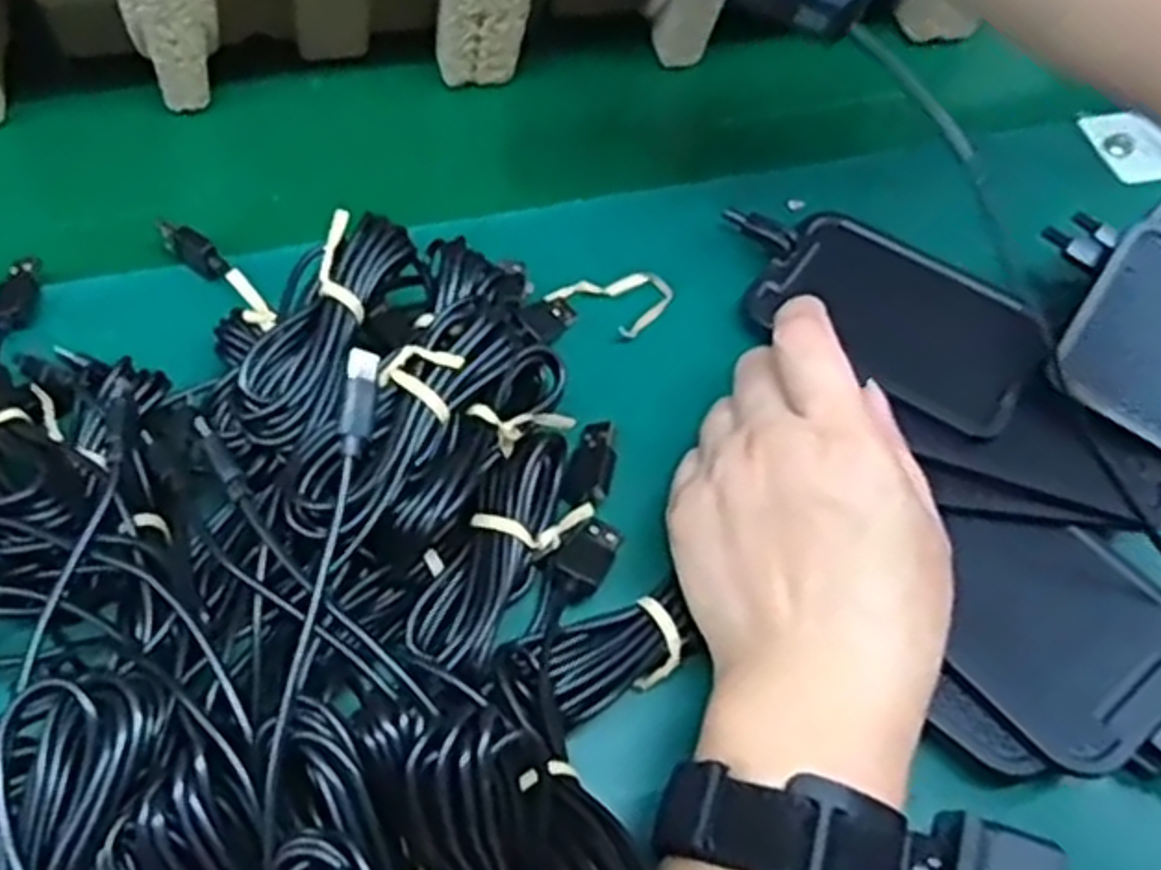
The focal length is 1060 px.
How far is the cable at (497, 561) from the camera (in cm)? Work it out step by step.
Edges: (600, 422), (418, 653)
Real size ≈ 9.3 cm
Apparent size = √((600 - 418)² + (653 - 422)²) = 294 px
Depth = focal length · real size / apparent size = 1060 · 9.3 / 294 = 33.5 cm
